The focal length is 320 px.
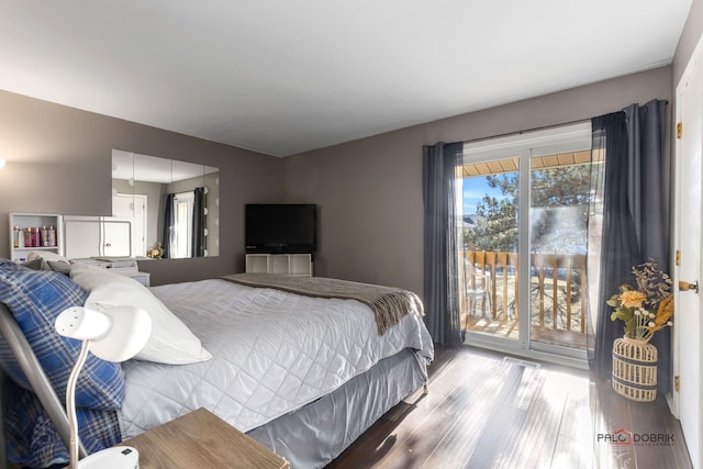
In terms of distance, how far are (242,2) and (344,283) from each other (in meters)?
2.05

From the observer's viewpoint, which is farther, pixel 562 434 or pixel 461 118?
pixel 461 118

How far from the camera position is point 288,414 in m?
1.54

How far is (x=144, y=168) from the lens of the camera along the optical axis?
12.3 feet

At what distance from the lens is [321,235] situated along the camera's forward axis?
487cm

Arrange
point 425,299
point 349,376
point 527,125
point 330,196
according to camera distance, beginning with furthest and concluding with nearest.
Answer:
point 330,196 > point 425,299 > point 527,125 > point 349,376

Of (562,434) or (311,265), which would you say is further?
(311,265)

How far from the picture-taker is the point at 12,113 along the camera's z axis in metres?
2.88

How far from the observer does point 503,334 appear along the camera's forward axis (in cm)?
340

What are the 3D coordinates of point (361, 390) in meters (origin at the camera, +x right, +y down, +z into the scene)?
(0.06, 0.94, 1.92)

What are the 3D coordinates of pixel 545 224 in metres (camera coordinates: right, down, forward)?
(1.89, -0.10, 3.11)

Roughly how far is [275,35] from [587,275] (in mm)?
3104

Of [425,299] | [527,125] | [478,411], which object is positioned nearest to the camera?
[478,411]

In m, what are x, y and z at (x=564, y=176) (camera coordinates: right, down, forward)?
(2.02, -0.55, 3.03)

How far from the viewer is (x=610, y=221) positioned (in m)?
2.60

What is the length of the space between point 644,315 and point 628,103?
1.69 m

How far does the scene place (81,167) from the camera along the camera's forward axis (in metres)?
3.28

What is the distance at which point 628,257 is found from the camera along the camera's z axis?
2.52m

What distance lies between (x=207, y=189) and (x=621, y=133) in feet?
14.7

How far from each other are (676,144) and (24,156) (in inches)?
209

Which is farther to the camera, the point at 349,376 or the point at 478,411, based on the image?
the point at 478,411

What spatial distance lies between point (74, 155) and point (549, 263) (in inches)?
192

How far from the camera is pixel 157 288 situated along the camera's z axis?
101 inches
